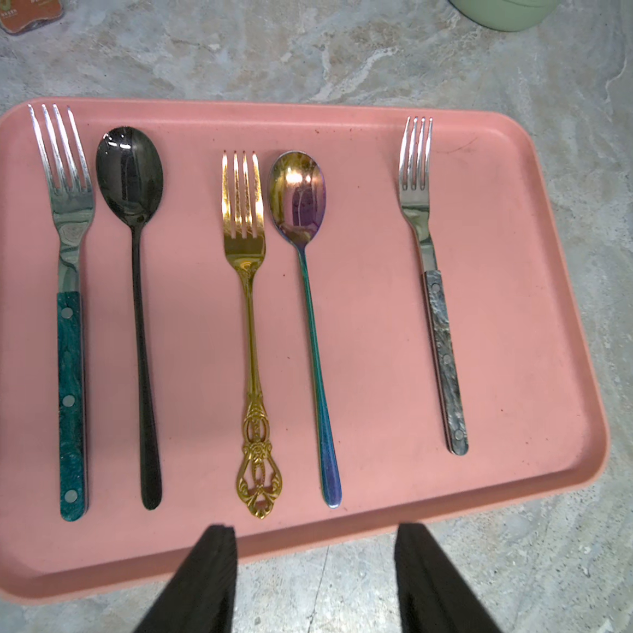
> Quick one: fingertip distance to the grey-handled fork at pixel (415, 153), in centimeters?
That's about 27.0 cm.
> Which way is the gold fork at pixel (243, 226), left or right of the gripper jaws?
Left for the gold fork at pixel (243, 226).
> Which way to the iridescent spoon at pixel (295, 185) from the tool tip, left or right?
It's left for the iridescent spoon at pixel (295, 185).
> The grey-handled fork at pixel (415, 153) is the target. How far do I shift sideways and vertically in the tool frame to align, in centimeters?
The gripper should go 7.6 cm to the right and 7.4 cm up.
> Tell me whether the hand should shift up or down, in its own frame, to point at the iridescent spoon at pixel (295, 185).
In the gripper's own frame, the vertical direction toward the iridescent spoon at pixel (295, 185) is up.
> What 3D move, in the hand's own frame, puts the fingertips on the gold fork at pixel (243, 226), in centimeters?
In the end effector's own frame, reaching the gold fork at pixel (243, 226) takes a move of 4.8 cm to the left, 3.6 cm up and 18.3 cm forward.
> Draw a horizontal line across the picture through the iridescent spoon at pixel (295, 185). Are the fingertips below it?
Yes.
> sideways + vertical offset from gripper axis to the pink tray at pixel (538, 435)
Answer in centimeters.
The in-plane displacement from the gripper axis to the pink tray at pixel (538, 435) amounts to 15.4 cm to the right and 8.8 cm down.
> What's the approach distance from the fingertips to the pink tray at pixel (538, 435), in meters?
Still 0.134 m.
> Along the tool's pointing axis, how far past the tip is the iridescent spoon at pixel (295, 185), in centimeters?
Approx. 18.6 cm.
